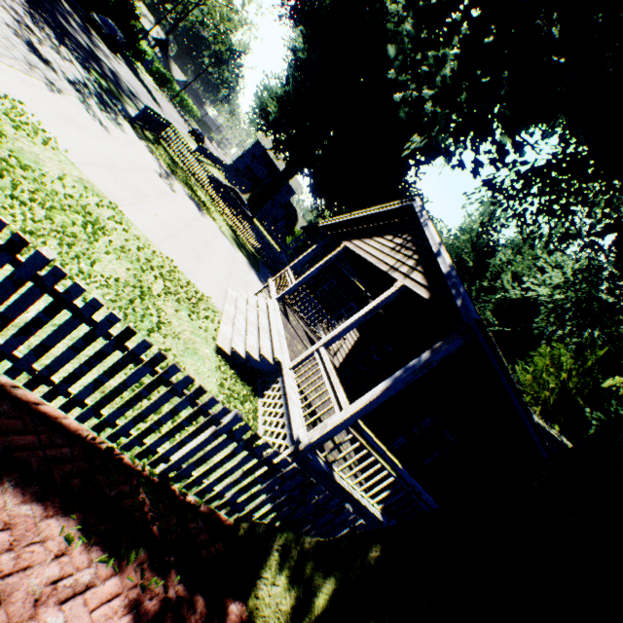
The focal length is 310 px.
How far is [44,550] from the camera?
2.51 meters

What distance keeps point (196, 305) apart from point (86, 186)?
3567 millimetres

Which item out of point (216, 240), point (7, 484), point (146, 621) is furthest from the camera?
point (216, 240)

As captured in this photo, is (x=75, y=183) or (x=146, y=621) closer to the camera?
(x=146, y=621)

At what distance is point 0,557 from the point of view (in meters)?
2.28

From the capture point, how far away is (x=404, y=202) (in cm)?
969

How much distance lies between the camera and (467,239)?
51.3 metres

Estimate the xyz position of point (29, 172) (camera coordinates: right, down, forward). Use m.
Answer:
(-5.12, -2.52, 5.66)

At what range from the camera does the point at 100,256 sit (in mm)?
5875

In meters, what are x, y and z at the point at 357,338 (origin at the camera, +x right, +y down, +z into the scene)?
(2.36, 1.37, 15.91)

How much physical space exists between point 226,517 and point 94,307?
132 inches

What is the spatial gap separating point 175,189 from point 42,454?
14471 millimetres

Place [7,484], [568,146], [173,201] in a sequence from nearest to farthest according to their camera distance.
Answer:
[7,484], [568,146], [173,201]

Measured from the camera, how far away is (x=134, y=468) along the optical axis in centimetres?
365

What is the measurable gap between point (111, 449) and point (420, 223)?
8931mm

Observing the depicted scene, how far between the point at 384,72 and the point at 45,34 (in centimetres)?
2834

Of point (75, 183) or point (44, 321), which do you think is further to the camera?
point (75, 183)

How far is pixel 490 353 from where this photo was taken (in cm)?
465

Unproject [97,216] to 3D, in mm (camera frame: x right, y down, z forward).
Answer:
(-4574, -2032, 6668)

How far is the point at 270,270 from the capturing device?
25016mm

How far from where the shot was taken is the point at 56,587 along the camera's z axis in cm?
243

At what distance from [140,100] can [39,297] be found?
28.9 m
